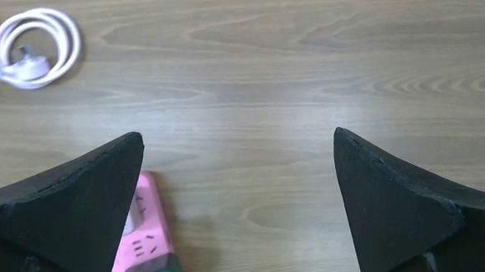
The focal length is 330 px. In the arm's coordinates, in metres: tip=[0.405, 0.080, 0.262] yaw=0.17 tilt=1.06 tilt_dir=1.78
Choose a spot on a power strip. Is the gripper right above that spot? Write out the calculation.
Power strip: at (144, 236)
Where the gripper would land: (258, 151)
Error right in the image ≈ -0.119 m
Error up in the image ≈ -0.088 m
Image right, in the arm's axes = (cos(yaw), sin(yaw)) = (cos(0.17), sin(0.17)) = (0.986, 0.169)
Image up, in the arm's axes = (-sin(yaw), cos(yaw)) = (-0.169, 0.986)
Move = error right × image right + error up × image up = -0.119 × (0.986, 0.169) + (-0.088) × (-0.169, 0.986) = (-0.102, -0.107) m
Target = tip + move = (0.405, 0.080) + (-0.102, -0.107) = (0.303, -0.027) m
Distance to move = √((-0.102)² + (-0.107)²) = 0.148 m
Lined up (within 0.02 m)? 0.148 ≥ 0.02, so no
